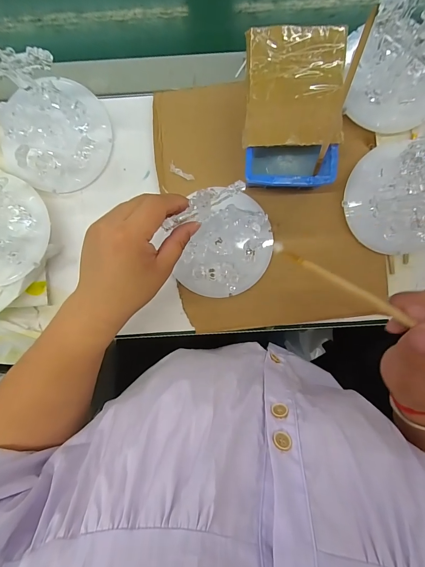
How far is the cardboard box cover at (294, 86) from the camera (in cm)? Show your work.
Endpoints: (294, 25), (294, 146)
Physical span ≈ 12.2 cm
Apparent span = 146 − 25 = 121 px
Focal length ≈ 300 px
Depth = focal length × physical span / apparent span = 300 × 12.2 / 121 = 30.2 cm
